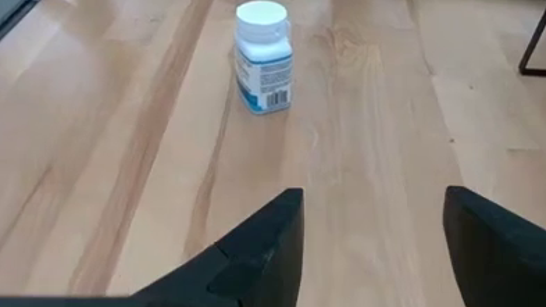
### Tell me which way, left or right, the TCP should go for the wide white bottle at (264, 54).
left

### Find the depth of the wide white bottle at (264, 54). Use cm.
36

